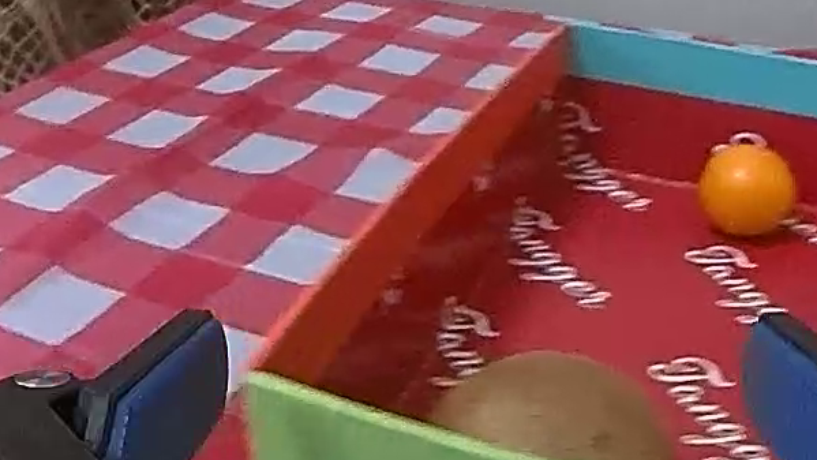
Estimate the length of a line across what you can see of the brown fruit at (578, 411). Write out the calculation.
Actual span ~ 4.5 cm
Edges: (461, 382), (669, 434)
Apparent span = sqrt((669 - 461)**2 + (434 - 382)**2) = 214 px
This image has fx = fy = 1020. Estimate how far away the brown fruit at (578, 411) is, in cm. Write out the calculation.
Distance = focal length * actual span / apparent span = 1020 * 4.5 / 214 = 21.4 cm
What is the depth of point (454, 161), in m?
0.285
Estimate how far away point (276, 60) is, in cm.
50.3
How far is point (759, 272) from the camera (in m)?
0.329
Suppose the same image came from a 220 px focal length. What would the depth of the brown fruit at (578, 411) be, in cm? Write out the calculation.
Distance = focal length * actual span / apparent span = 220 * 4.5 / 214 = 4.6 cm
